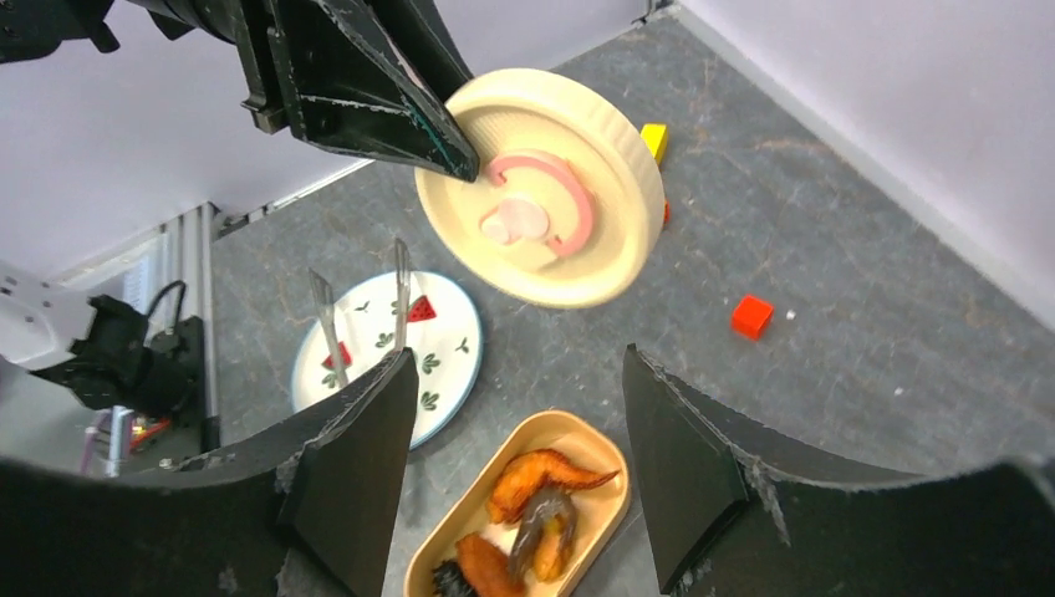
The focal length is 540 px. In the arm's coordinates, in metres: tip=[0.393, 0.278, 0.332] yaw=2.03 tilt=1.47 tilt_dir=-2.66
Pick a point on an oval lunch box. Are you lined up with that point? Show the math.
Oval lunch box: pixel (586, 430)
Where the gripper would land if lowered vertically: (609, 538)
Offset right in the image ≈ -0.011 m
Offset up in the image ≈ 0.078 m
Image right, in the arm's axes = (cos(yaw), sin(yaw)) = (cos(2.03), sin(2.03)) = (-0.443, 0.896)
Image up, in the arm's axes = (-sin(yaw), cos(yaw)) = (-0.896, -0.443)
Move = offset right × image right + offset up × image up = -0.011 × (-0.443, 0.896) + 0.078 × (-0.896, -0.443) = (-0.065, -0.044) m
Target = tip + move = (0.393, 0.278) + (-0.065, -0.044) = (0.328, 0.234) m
Length of the move = √((-0.065)² + (-0.044)²) = 0.078 m
Lined up (within 0.02 m)? 0.078 ≥ 0.02, so no
